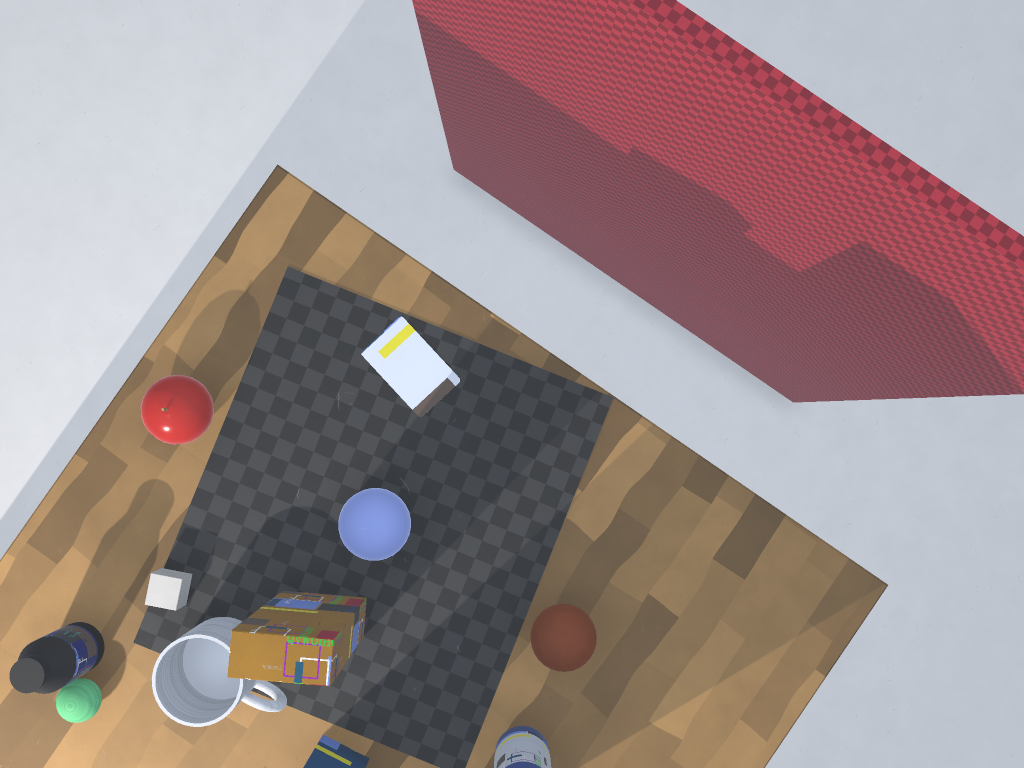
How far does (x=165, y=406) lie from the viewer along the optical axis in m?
0.908

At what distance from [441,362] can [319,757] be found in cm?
37.8

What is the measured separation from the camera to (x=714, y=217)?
1.089 metres

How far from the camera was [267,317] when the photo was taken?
0.969m

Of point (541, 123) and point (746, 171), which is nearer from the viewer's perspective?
point (746, 171)

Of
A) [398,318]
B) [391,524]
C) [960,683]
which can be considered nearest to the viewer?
[391,524]

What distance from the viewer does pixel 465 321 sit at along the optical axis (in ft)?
3.182

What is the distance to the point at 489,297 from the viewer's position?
5.891 ft

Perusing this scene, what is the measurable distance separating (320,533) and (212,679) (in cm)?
17.1

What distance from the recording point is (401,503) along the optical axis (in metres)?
0.923

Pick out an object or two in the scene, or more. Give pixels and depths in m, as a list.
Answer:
- box [297,638]: 0.785 m
- ball [374,524]: 0.897 m

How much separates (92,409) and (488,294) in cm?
73.7

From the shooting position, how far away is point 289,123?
5.922ft

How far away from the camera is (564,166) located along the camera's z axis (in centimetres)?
129.3

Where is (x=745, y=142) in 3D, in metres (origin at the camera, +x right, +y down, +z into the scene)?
(0.197, -0.204, 0.845)

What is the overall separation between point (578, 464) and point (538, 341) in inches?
33.20

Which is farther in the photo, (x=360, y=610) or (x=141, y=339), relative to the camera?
(x=141, y=339)

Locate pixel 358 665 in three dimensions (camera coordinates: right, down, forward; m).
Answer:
(-0.147, 0.269, 0.959)
